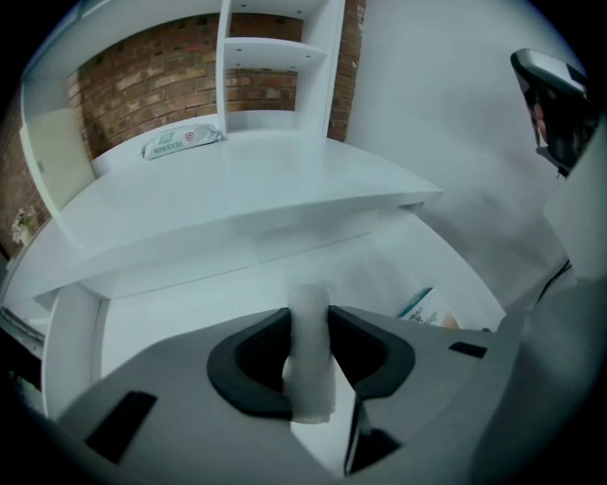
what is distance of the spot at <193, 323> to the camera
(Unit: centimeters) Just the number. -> 13.2
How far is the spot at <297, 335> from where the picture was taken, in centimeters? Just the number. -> 9.0
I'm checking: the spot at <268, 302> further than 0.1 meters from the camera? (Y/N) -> Y
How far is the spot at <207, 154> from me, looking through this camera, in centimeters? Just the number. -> 18.5
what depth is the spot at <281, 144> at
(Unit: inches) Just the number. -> 9.2
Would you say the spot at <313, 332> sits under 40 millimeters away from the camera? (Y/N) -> N
